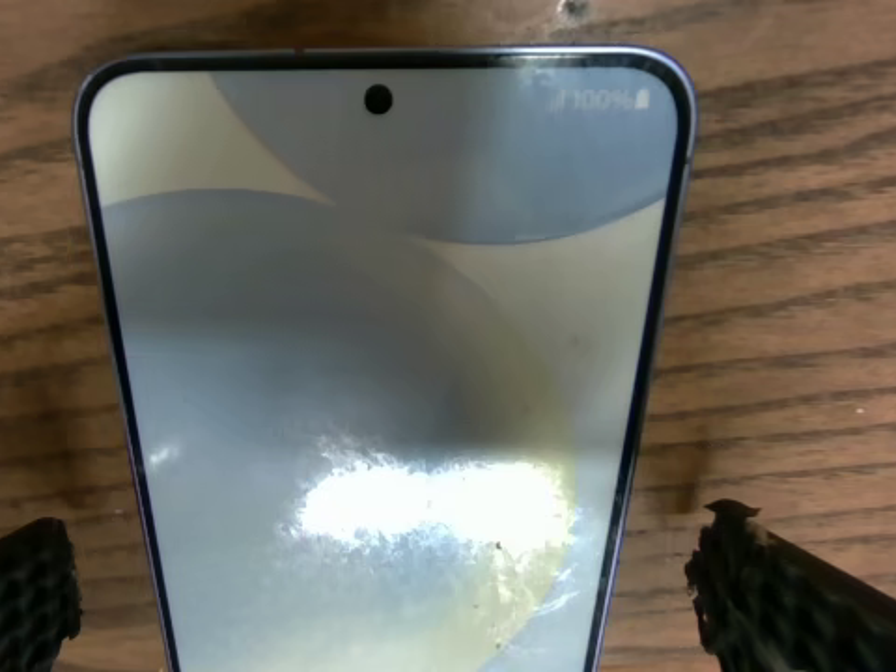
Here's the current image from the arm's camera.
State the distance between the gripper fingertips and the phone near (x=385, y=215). 0.053 meters.
